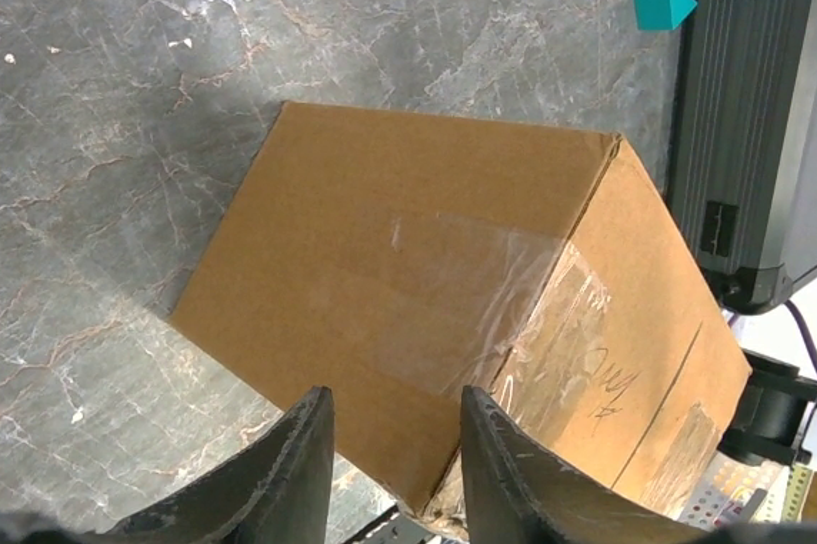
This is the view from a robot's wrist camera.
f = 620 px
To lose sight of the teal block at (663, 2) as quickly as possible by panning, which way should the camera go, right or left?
left
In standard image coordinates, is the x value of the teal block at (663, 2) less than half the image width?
no
